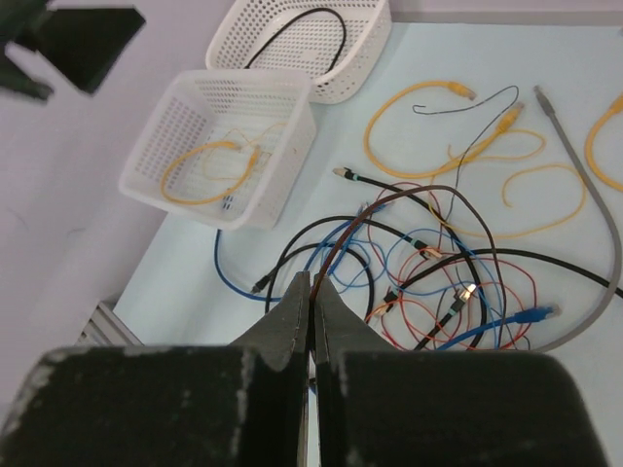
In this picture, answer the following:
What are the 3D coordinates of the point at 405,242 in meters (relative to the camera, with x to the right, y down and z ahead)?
(0.118, 0.009, 0.501)

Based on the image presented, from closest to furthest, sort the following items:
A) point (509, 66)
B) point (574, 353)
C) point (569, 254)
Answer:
1. point (574, 353)
2. point (569, 254)
3. point (509, 66)

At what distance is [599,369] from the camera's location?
0.363 meters

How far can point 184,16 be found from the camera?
2.328 ft

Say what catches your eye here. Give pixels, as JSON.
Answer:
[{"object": "dark cable", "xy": [422, 189]}]

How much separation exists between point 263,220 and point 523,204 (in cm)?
34.9

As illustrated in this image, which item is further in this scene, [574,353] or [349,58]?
[349,58]

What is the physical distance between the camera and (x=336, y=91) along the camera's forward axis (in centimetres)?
60.6

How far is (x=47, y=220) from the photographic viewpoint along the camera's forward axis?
0.654 m

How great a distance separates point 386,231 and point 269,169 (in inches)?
7.09

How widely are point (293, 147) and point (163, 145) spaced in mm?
312

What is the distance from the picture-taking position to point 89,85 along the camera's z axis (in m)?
0.298

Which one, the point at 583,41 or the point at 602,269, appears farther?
the point at 583,41

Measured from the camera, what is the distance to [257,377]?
38 millimetres

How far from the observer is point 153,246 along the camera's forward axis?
756 mm

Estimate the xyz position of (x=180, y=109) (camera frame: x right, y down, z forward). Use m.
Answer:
(-0.266, -0.249, 0.744)

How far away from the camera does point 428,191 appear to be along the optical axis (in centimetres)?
51.1

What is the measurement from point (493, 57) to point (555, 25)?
3.24 inches
